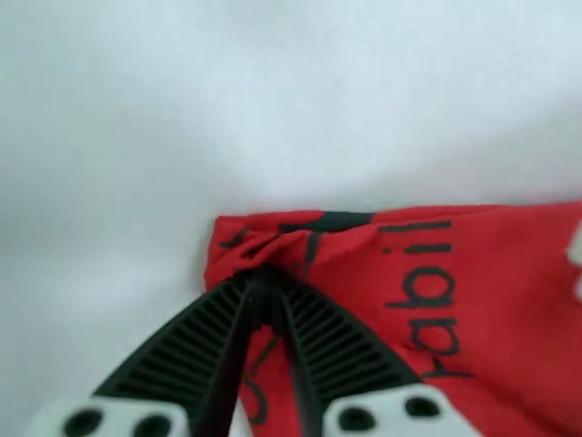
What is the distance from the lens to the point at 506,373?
0.422 feet

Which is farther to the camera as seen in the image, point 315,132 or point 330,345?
point 315,132

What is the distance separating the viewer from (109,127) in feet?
0.388

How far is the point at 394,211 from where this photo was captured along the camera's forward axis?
0.412 feet

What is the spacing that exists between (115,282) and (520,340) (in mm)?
128

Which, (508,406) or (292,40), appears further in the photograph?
(508,406)

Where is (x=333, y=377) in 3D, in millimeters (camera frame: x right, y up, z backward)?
(9, -33, -86)

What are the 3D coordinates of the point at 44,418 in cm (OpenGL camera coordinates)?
(-4.3, -3.5, -7.1)

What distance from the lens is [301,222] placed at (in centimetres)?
12.4

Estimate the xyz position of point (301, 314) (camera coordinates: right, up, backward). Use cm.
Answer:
(0.3, -2.5, -10.5)

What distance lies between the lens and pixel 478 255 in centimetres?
12.6

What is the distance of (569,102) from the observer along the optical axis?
117 millimetres

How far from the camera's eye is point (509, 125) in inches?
4.71

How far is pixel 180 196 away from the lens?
0.122 m

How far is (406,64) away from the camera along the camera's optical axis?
112 mm

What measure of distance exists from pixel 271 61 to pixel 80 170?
0.064 metres

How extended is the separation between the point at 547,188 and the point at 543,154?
1.1 cm

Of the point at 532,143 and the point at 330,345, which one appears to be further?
the point at 532,143

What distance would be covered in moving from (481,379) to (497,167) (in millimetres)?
67

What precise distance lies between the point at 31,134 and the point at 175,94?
0.143ft

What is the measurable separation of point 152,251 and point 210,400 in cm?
5.8
